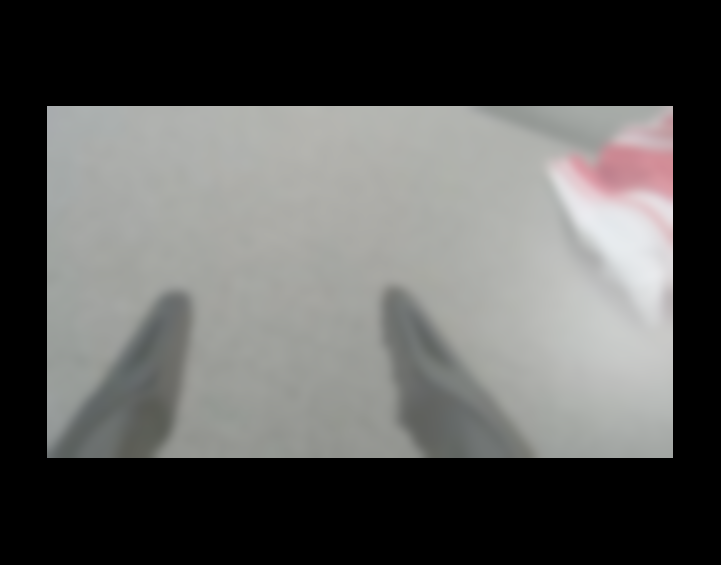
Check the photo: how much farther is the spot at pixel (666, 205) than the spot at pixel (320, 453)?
Approximately 0.11 meters.
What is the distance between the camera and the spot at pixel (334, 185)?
Somewhere near 0.29 meters.
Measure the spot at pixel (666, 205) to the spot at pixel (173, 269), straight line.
approx 0.27 meters
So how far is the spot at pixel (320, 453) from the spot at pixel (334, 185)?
Straight line: 0.16 meters.
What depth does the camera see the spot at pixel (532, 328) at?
That's 0.26 meters.
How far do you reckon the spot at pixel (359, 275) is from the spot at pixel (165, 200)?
~0.11 meters
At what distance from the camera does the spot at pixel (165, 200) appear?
It's 0.24 meters away.
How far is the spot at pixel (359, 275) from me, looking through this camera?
The depth is 0.24 meters.
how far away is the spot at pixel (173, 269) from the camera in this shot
It's roughly 0.21 meters from the lens.
